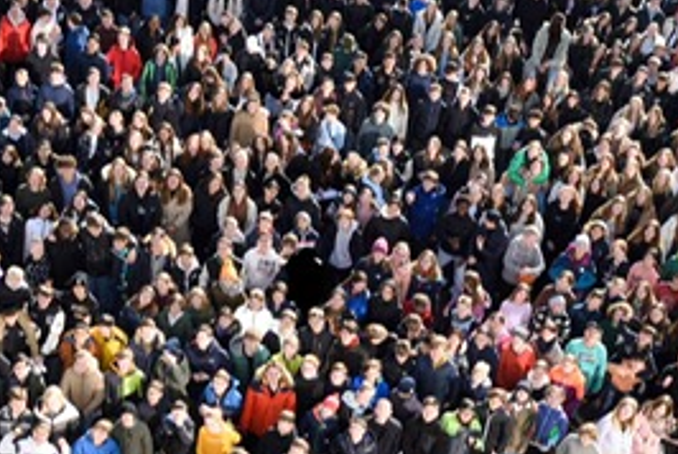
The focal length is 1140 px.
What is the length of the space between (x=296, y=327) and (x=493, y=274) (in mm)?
2765

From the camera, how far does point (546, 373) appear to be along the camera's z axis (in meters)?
11.7

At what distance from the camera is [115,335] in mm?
11414

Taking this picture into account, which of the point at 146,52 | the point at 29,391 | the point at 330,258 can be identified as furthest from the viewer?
the point at 146,52

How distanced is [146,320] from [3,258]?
222 centimetres

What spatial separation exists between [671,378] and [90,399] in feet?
19.6

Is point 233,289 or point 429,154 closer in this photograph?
point 233,289

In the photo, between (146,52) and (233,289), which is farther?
(146,52)

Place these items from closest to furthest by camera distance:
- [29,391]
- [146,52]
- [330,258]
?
[29,391], [330,258], [146,52]

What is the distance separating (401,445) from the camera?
11.3 m

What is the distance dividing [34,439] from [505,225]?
6.45 m

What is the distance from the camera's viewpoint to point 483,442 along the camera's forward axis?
11.6 m

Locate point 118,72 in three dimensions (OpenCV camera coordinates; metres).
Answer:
(-3.06, -2.13, 15.87)

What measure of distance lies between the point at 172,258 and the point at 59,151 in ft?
8.25

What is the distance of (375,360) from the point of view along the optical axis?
11.4m

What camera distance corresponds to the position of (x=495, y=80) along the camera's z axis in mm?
17545

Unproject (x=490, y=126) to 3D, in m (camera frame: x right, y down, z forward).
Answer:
(2.12, -1.40, 16.24)

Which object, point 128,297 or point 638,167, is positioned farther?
point 638,167

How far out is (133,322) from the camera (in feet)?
38.9

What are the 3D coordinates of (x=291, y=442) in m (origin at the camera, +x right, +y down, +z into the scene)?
(-0.45, 2.03, 10.63)

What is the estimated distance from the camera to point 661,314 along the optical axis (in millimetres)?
12467

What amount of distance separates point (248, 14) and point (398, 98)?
3.84 m

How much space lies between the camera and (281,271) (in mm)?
12898
